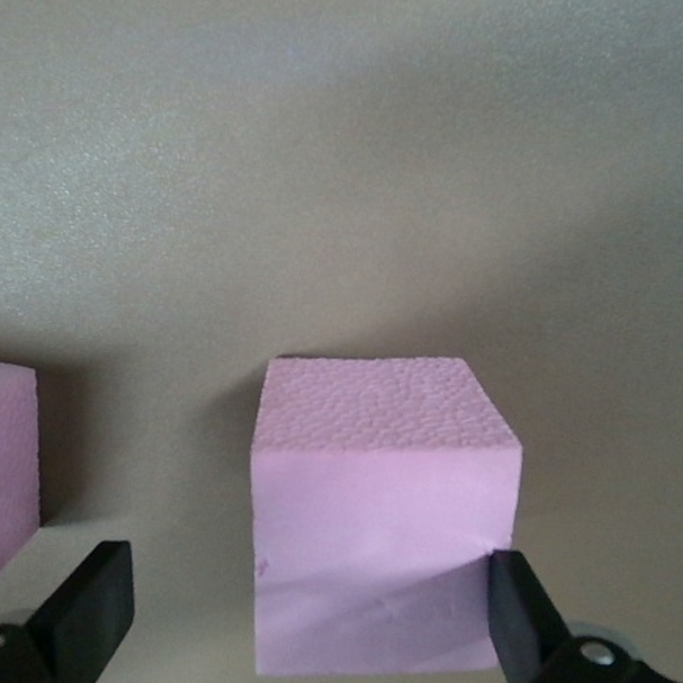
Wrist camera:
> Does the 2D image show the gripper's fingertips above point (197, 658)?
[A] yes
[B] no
A
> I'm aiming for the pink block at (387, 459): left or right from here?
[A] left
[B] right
B
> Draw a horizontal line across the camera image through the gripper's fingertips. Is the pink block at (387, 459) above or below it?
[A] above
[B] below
A
